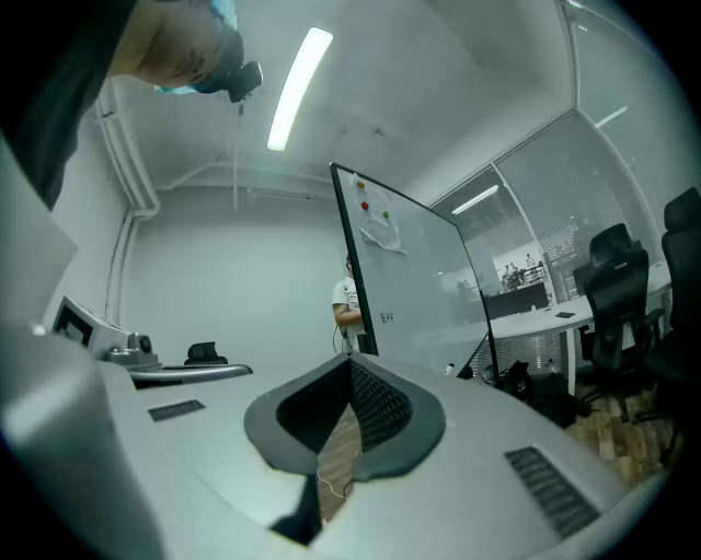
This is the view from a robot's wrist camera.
* **the whiteboard at (x=405, y=273) z-depth:** 0.55 m
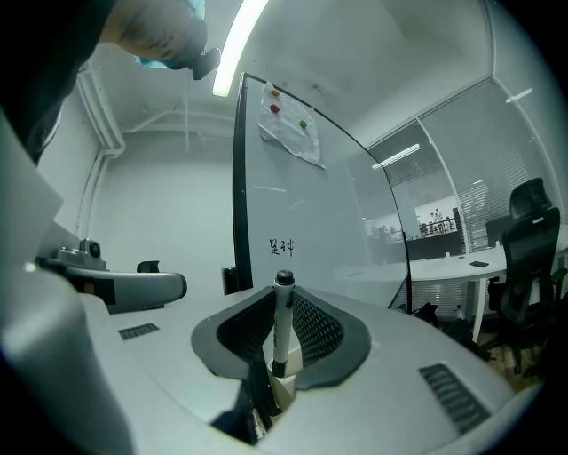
* **the spot at (x=366, y=249) z-depth:** 0.41 m
